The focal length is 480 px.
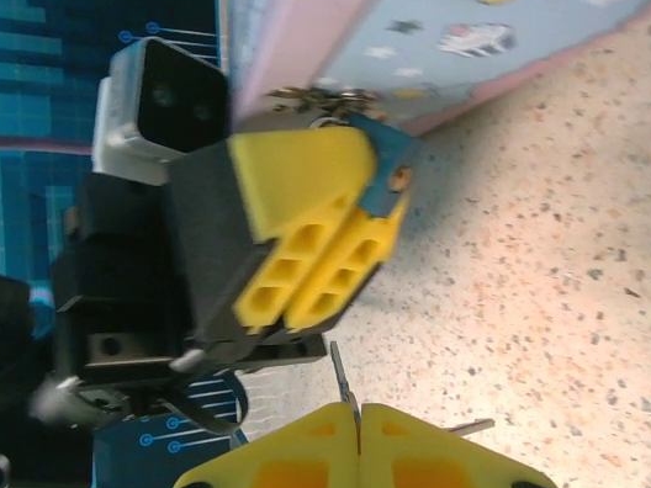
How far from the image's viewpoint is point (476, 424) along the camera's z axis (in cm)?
18.2

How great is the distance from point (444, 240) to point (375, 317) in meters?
0.08

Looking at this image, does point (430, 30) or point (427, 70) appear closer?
point (430, 30)

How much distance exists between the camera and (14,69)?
0.70 m

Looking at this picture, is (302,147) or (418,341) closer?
(302,147)

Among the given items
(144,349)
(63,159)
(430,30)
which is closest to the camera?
(430,30)

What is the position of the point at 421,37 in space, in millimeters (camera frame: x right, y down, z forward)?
(22, -47, 110)

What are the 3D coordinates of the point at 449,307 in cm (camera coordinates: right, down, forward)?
(5.2, 2.7, 19.8)

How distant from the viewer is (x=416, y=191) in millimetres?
221

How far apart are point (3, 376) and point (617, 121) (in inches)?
8.89

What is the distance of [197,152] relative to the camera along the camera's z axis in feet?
0.49

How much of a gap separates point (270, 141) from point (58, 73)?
72.7 centimetres

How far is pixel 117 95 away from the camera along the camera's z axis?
0.19 meters

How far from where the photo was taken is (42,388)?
20.8 cm

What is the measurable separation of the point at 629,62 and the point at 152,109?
156 millimetres

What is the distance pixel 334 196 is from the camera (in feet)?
0.43

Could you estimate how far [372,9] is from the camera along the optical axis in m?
0.10
